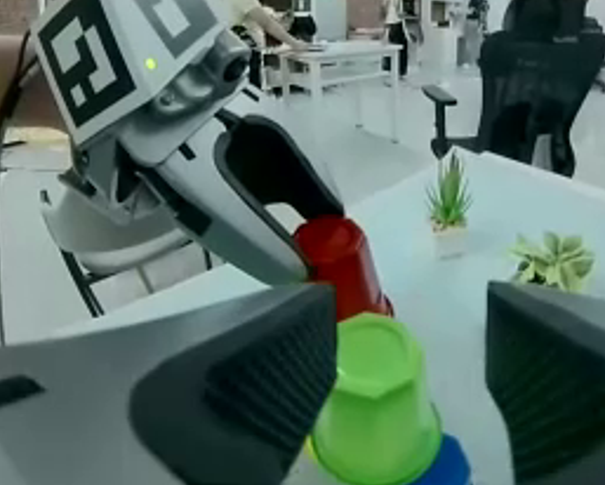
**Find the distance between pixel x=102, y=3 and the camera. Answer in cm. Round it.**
Around 12 cm.

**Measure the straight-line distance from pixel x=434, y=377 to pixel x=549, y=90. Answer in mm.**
Roughly 1058 mm in a straight line.

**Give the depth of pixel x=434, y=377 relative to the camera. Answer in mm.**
It's roughly 317 mm from the lens.

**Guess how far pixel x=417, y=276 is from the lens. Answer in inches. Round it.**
About 17 in.

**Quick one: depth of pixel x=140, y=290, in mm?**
It's about 1593 mm away.

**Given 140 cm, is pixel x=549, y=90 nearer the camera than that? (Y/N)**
Y

